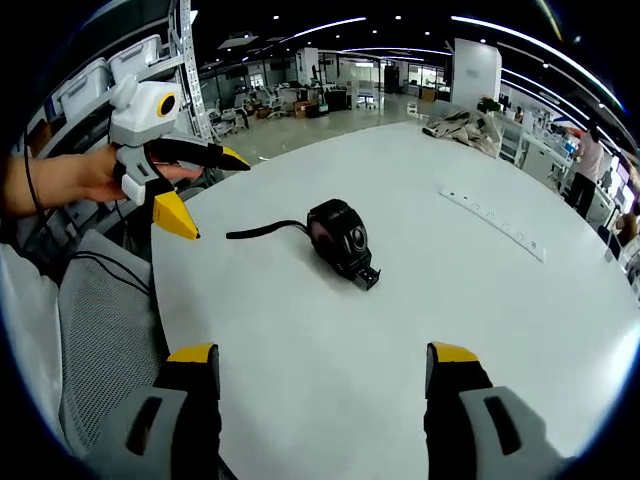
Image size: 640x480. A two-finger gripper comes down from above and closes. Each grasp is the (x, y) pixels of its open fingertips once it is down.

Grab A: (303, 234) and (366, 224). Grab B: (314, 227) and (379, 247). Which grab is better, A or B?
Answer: A

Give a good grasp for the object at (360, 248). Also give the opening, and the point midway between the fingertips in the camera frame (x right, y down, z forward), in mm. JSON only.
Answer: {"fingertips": [[302, 237], [370, 224]], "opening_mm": 90, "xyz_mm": [18, -21, 267]}

